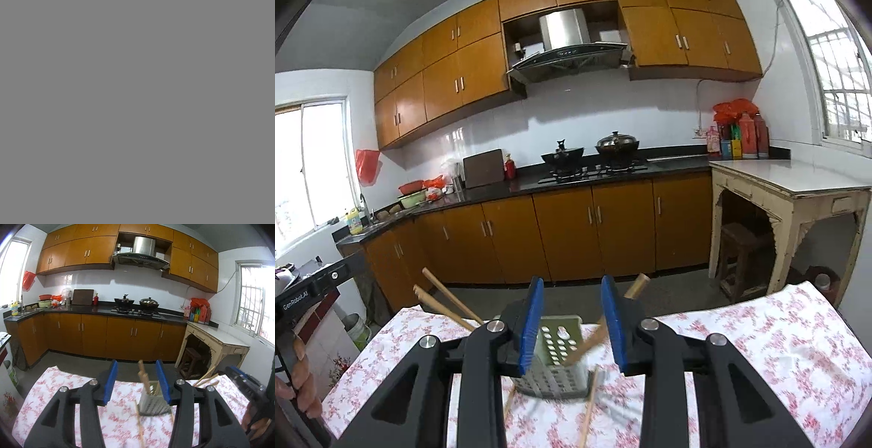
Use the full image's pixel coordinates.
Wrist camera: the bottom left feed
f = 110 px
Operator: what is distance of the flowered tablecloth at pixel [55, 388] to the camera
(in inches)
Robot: 12.7
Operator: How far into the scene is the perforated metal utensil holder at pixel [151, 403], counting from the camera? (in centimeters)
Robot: 28.6
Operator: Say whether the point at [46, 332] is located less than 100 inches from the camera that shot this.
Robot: Yes.
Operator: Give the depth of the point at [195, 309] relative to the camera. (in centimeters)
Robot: 188.5
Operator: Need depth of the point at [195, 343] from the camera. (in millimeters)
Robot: 1628
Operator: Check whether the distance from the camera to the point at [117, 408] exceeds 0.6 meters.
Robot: No.
